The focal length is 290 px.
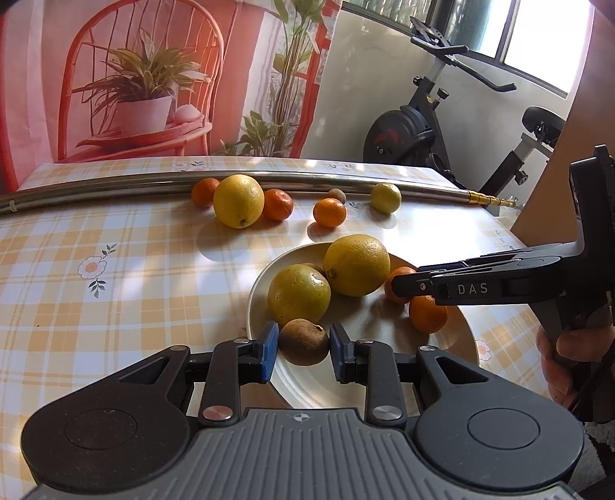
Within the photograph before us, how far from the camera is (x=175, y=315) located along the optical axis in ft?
0.681

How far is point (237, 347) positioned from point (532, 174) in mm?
1201

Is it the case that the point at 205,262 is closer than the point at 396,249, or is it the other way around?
the point at 205,262

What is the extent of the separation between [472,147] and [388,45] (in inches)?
28.55

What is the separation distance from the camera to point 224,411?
0.200 feet

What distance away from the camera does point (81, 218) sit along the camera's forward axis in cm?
26.0

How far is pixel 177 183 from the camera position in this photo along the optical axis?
320 mm

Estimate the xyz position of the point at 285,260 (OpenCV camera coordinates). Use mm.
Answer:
(-14, 0, 245)

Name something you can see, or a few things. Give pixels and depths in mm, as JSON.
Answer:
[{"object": "desk", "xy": [115, 246], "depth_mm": 244}, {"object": "plate", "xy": [457, 331], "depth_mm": 232}, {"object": "brown fruit", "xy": [304, 341], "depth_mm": 133}]

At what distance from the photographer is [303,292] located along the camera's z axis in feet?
0.647

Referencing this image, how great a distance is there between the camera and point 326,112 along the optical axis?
4.577 feet

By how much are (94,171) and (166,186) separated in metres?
0.163

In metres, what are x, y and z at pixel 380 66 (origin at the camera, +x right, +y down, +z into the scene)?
(0.430, -1.066, 1.274)

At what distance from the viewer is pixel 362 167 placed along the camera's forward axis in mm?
554

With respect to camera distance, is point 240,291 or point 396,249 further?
point 396,249

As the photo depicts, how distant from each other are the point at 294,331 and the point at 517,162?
3.357ft

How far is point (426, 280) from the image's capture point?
18.7 cm

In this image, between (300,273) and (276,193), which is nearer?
(300,273)
